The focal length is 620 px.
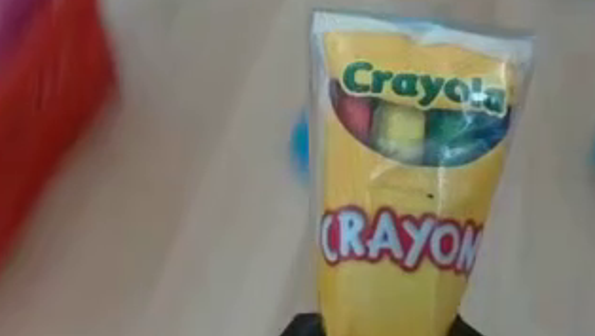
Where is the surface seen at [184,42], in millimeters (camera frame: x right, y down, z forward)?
(-49, -54, 278)

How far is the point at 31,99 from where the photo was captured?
0.221 m

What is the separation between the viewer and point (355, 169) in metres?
0.080

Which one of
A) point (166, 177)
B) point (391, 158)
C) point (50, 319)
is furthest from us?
point (166, 177)

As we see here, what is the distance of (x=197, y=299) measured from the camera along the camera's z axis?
210 millimetres

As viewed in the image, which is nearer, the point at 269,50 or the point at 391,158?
the point at 391,158

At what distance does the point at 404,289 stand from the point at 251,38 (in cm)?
20.8

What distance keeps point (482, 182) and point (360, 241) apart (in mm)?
18

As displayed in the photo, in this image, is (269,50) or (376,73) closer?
(376,73)

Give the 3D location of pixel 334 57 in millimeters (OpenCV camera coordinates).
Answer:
(5, -15, 84)

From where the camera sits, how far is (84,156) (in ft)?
0.837

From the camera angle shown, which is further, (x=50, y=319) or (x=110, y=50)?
(x=110, y=50)

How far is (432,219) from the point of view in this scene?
79 millimetres

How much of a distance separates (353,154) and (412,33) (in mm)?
18

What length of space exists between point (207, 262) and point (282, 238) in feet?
0.093

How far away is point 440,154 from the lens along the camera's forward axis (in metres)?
0.079

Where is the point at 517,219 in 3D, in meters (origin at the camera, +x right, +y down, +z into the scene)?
(0.074, 0.017, 0.203)

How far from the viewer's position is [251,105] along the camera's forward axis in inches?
9.93

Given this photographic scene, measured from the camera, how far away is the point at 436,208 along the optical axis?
0.079 metres

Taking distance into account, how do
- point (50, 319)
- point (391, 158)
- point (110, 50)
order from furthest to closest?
point (110, 50) → point (50, 319) → point (391, 158)

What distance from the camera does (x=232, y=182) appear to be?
233 mm
